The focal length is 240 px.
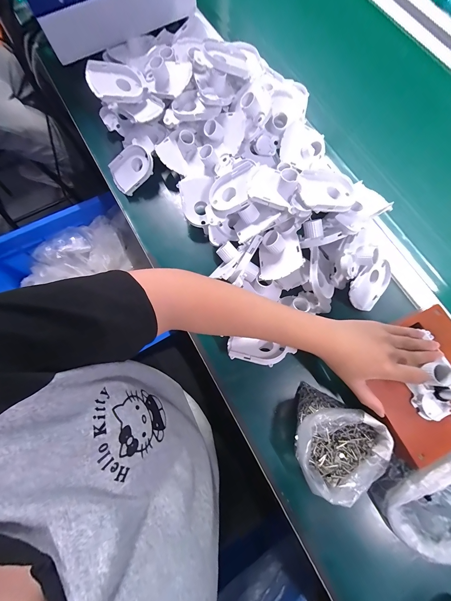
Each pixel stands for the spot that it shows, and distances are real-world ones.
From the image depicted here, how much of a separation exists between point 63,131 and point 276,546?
124.2 centimetres

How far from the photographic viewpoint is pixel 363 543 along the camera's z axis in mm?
327

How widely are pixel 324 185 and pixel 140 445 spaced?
398 mm

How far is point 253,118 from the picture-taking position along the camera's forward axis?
0.41m

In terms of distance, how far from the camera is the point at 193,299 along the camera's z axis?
0.28 metres

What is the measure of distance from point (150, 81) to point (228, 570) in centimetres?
101.1

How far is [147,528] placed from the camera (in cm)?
22.1

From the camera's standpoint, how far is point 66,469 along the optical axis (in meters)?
0.19

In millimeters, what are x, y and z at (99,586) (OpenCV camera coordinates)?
(-85, 193, 163)

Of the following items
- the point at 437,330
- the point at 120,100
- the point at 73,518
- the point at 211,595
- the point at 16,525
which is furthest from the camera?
the point at 120,100

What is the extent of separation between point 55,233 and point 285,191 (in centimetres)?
59.6

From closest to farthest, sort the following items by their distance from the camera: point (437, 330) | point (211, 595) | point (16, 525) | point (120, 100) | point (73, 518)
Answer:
point (16, 525), point (73, 518), point (211, 595), point (437, 330), point (120, 100)

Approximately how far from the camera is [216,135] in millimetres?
411

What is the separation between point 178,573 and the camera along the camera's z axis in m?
0.20

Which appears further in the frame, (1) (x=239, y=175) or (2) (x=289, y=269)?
(1) (x=239, y=175)

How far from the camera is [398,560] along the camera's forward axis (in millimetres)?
314

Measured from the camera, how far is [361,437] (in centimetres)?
31.9

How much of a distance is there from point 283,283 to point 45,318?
1.045ft

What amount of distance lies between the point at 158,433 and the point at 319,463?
0.693 feet

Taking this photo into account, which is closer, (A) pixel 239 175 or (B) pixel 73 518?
(B) pixel 73 518

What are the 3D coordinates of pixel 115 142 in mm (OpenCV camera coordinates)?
(-213, -308, 469)

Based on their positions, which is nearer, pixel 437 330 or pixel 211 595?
pixel 211 595

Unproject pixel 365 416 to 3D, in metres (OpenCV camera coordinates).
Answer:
(0.178, 0.147, 0.307)
